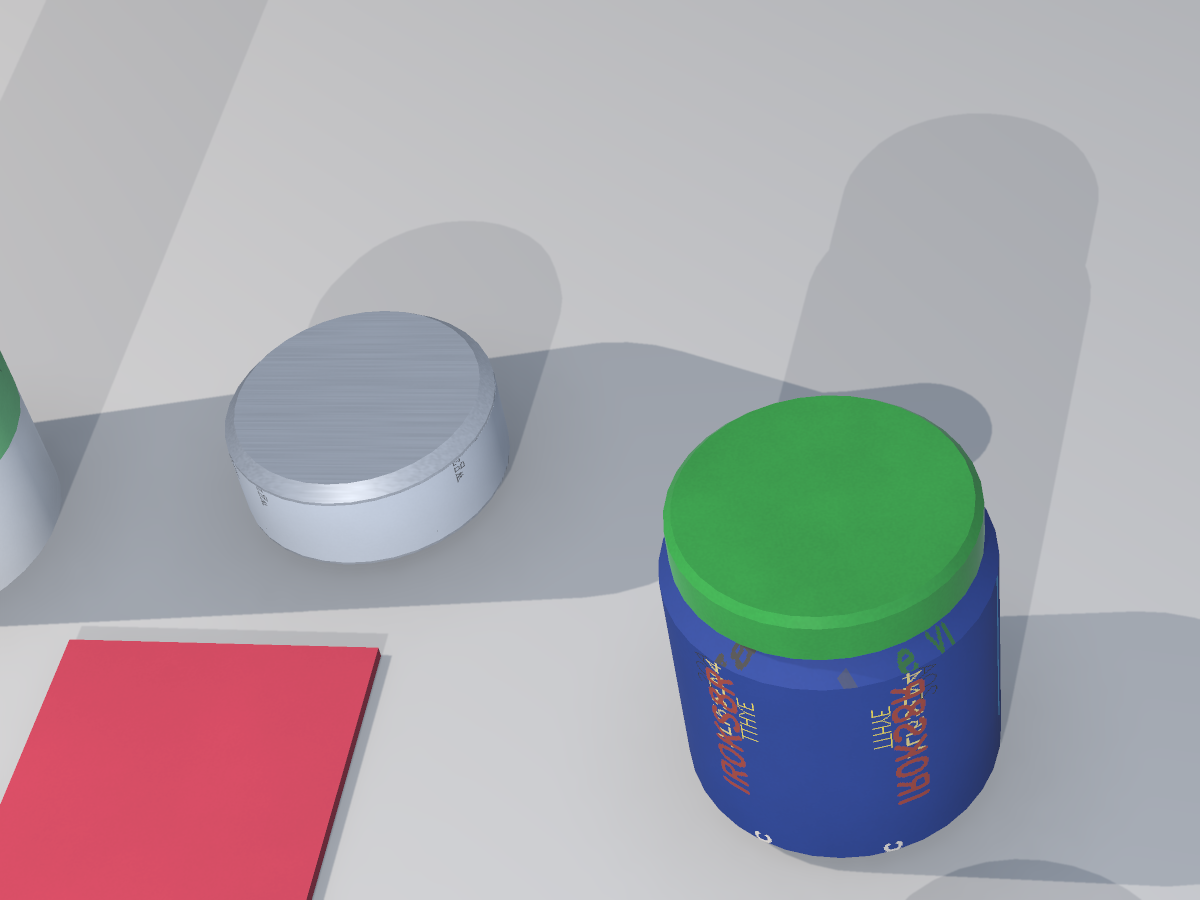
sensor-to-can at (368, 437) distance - 62.3 centimeters
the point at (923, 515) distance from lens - 48.9 centimeters
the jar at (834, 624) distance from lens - 47.1 centimeters
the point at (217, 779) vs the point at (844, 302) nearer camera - the point at (217, 779)
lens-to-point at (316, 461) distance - 61.9 centimeters
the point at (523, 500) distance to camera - 64.5 centimeters
